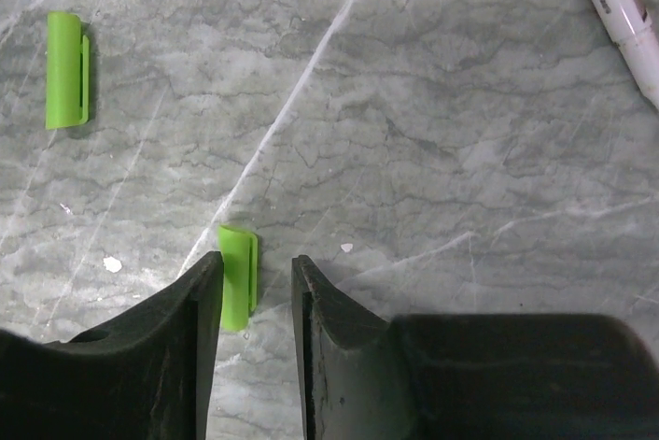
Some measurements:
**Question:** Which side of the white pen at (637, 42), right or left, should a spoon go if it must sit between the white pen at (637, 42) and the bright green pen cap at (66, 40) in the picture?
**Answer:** left

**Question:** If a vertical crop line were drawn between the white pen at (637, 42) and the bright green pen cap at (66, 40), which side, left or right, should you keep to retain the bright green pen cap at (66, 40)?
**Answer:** left

